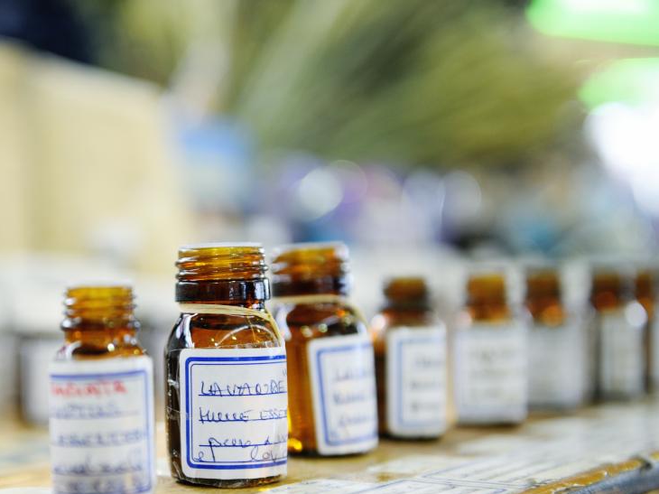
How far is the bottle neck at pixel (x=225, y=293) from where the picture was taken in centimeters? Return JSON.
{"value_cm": 38.2}

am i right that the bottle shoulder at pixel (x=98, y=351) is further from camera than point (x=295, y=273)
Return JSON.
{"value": false}

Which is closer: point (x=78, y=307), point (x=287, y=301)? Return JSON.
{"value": "point (x=78, y=307)"}

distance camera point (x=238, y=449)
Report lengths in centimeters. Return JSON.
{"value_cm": 38.0}

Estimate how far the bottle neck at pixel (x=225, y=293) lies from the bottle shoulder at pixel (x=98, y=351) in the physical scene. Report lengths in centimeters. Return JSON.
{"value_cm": 4.4}

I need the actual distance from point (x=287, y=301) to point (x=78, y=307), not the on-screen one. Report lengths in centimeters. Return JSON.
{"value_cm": 9.4}

